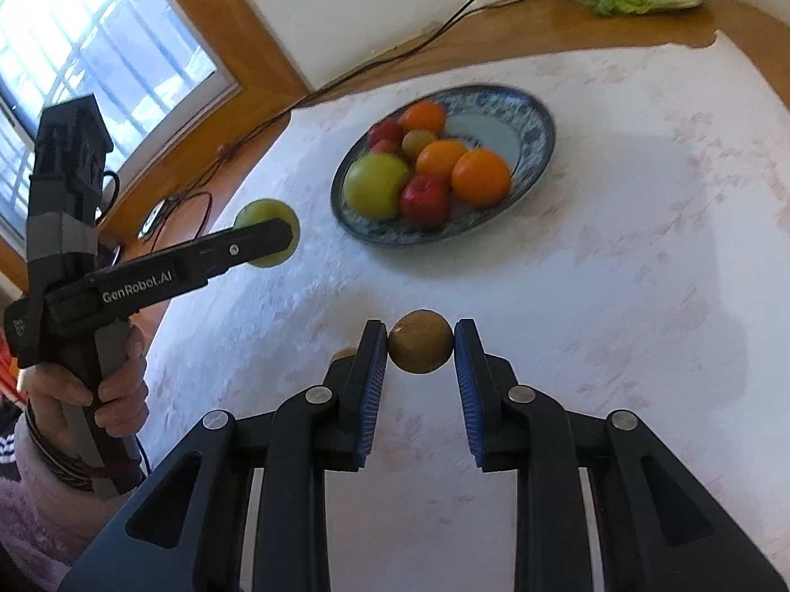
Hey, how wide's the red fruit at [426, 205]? 0.030m.
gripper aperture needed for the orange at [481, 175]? 0.034m.
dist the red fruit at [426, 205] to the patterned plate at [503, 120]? 0.114m.
